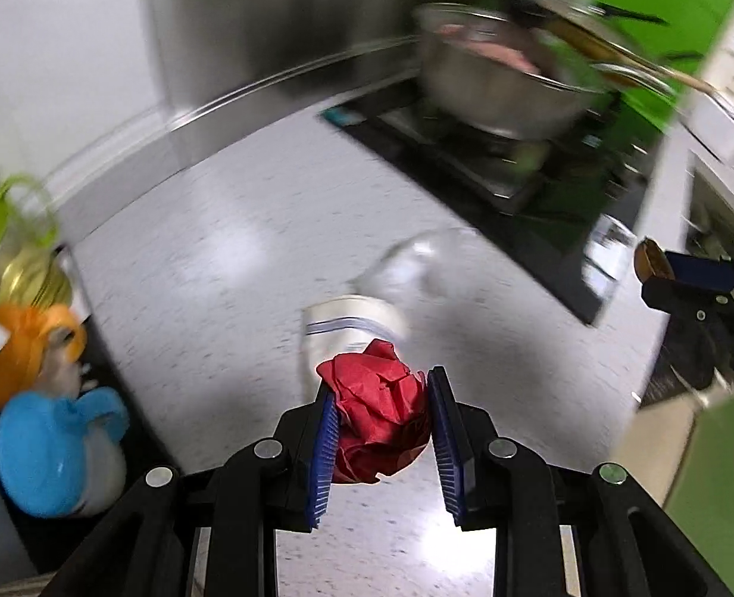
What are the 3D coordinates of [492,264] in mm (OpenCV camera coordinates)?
(125, -33, 349)

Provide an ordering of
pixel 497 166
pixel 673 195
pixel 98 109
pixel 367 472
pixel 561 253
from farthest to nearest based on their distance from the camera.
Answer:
1. pixel 673 195
2. pixel 497 166
3. pixel 561 253
4. pixel 98 109
5. pixel 367 472

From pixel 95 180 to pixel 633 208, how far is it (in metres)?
0.68

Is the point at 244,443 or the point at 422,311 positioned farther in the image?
the point at 422,311

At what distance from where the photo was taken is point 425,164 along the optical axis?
15.77 inches

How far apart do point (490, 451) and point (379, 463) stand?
0.05 meters

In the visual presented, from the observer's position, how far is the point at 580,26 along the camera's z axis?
407 mm

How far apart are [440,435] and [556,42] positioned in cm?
50.5

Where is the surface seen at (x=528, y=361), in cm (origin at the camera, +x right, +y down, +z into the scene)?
(14.4, 5.7, 30.3)

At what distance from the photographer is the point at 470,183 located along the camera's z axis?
1.260 feet

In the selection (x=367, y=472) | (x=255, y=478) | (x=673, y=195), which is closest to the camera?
(x=255, y=478)

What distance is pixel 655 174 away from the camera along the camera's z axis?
49.9 centimetres

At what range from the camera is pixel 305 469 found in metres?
0.07

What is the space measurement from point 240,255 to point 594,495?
32.3 centimetres

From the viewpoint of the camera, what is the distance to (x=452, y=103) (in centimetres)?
33.4

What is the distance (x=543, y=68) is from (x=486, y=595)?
1.903 ft

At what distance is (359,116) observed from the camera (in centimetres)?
43.2

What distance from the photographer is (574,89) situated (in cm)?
26.6

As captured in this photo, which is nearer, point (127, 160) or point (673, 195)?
point (127, 160)

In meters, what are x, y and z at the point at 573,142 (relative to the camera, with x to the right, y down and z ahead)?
(0.326, -0.247, 0.477)

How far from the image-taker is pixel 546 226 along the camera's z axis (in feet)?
1.23

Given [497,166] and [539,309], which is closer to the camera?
[539,309]

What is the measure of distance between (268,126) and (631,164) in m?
0.53
